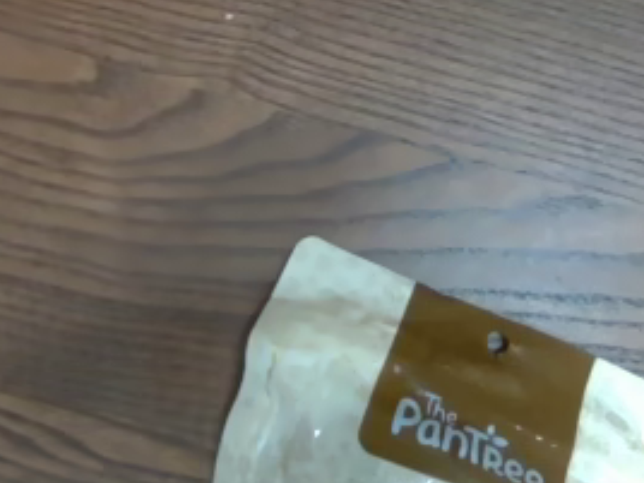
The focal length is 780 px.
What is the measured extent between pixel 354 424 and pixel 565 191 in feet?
0.377

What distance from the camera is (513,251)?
279 mm

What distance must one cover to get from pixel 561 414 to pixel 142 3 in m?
0.210

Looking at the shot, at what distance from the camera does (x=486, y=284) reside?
0.278m

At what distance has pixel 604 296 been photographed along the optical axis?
0.276 metres

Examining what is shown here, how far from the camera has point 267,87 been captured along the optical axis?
0.946 feet

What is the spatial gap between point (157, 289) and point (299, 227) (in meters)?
0.055

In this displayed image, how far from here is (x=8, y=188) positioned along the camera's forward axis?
288 mm

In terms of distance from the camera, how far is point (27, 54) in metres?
0.293

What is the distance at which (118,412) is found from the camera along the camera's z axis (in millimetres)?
279

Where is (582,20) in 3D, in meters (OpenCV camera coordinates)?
(0.098, -0.082, 0.287)

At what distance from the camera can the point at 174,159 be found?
0.941 ft

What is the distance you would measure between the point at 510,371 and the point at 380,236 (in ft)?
0.216

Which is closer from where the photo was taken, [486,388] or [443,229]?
[486,388]

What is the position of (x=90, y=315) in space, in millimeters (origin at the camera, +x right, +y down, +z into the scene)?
(-82, 27, 282)

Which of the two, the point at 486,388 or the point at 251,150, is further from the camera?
the point at 251,150

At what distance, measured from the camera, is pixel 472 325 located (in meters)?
0.271

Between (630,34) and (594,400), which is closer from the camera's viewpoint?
(594,400)

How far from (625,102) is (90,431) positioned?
0.227 meters

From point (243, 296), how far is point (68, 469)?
8.6 cm

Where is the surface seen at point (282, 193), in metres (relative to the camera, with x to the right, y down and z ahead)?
(-0.014, -0.017, 0.284)
